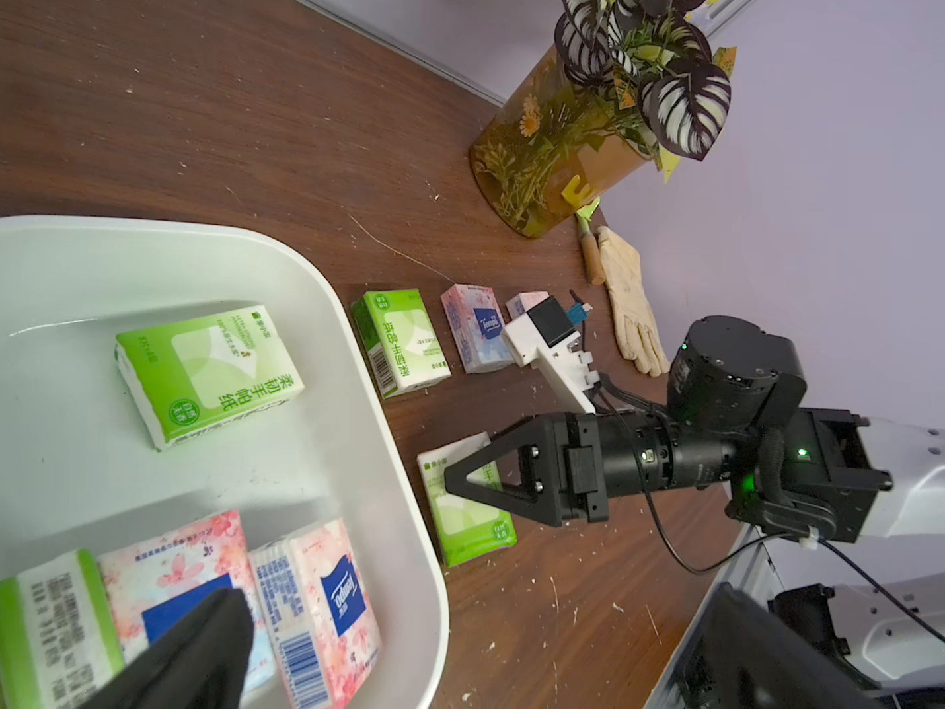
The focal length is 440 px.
- How far away along the pointing direction is the pink packet @ (x=177, y=568) from the gripper fingertips?
[a] 3.9 centimetres [b] 1.3 centimetres [c] 2.3 centimetres [d] 6.7 centimetres
- d
- Sideways adjustment for the pink packet @ (x=177, y=568)?
[a] 13.3 centimetres left [b] 13.3 centimetres right
- a
- In the left-right direction, how far is the flat green packet @ (x=208, y=376) from the fingers?
[a] 14.2 centimetres right [b] 14.2 centimetres left
- b
- How far is the flat green packet @ (x=208, y=376) in front of your fingers, counting only the direction they point?
[a] 13.2 centimetres [b] 53.7 centimetres [c] 33.6 centimetres [d] 21.1 centimetres
- a
